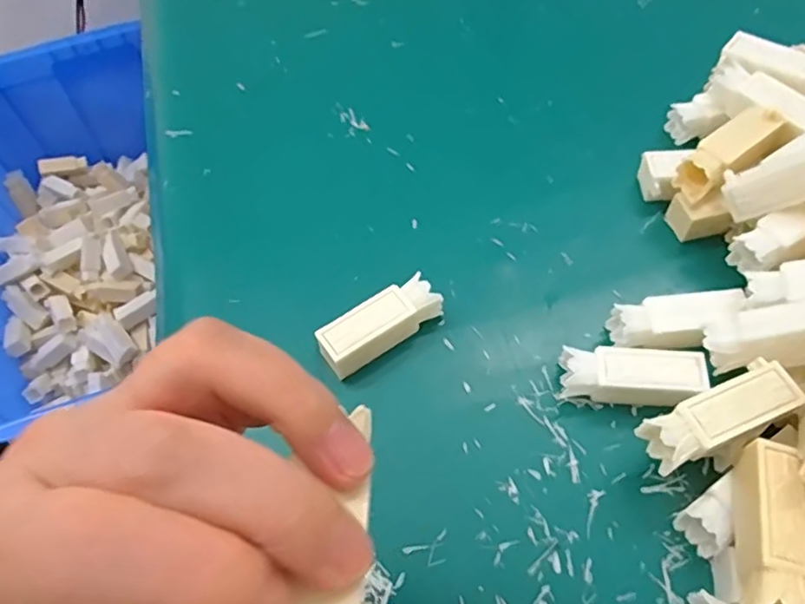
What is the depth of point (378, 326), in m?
0.295
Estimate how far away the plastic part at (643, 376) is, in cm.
28.3
